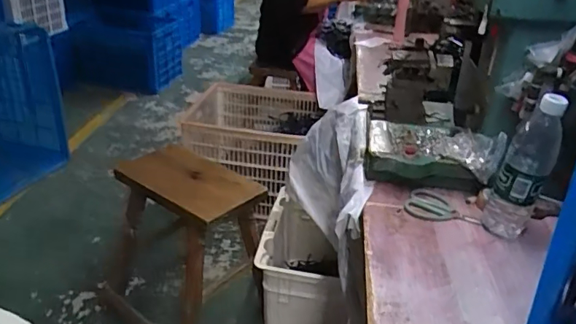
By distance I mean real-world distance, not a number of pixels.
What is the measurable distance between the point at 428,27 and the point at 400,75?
0.372ft

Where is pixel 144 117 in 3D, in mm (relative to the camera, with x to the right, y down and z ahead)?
(-819, -255, 2803)

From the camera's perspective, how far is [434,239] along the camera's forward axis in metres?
0.775

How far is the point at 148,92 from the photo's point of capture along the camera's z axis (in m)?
2.809

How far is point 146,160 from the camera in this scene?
141.6cm

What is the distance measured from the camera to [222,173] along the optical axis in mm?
1397

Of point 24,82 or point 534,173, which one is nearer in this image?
point 534,173

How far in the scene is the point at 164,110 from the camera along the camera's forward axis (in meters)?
2.717

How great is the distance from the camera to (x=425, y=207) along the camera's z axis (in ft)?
2.770

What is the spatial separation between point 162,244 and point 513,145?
1303 mm

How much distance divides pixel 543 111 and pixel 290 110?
1.642 meters

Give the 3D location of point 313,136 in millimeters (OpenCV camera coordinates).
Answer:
(72, -71, 1379)

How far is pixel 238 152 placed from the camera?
6.380 ft

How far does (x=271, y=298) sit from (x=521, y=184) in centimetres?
82.6

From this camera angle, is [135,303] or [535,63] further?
[135,303]

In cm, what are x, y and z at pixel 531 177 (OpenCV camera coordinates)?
(35.9, 2.3, 72.8)

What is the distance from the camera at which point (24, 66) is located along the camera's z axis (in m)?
2.045

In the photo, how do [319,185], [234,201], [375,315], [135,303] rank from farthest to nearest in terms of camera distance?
[135,303] → [319,185] → [234,201] → [375,315]

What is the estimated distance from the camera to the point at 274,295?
4.452ft

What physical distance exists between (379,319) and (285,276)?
718 millimetres

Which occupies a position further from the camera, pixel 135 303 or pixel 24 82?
pixel 24 82

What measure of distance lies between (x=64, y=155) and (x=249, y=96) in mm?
867

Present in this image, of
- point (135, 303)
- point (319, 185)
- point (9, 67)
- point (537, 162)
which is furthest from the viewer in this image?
point (9, 67)
